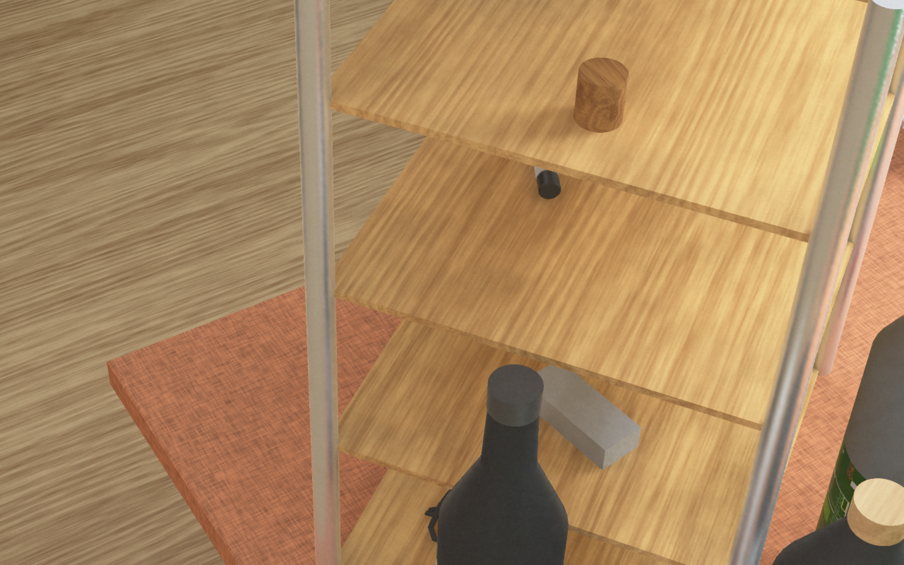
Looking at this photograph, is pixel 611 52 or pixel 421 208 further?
pixel 421 208

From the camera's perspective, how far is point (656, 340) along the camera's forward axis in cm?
90.0

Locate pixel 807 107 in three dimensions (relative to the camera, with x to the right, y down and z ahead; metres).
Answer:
(0.190, -0.093, 0.840)

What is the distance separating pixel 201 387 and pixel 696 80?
54.4 centimetres

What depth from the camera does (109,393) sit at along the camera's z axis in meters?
2.126

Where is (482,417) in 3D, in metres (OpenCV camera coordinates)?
(0.020, 0.089, 1.036)

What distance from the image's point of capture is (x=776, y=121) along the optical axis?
830mm

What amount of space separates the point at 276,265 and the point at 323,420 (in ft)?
4.445

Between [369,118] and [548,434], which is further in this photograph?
[548,434]

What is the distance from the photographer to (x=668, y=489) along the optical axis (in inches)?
39.24

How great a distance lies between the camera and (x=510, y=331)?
35.48 inches

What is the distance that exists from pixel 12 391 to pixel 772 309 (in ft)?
4.718

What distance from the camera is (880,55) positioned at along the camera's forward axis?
67.7 cm

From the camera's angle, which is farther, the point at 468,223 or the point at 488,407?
the point at 468,223

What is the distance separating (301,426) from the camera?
1.215 meters

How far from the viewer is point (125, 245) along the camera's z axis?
234.8 centimetres

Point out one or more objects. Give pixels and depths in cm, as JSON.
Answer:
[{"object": "cylinder", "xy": [600, 94], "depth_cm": 80.1}]

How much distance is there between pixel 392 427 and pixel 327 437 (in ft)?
0.159
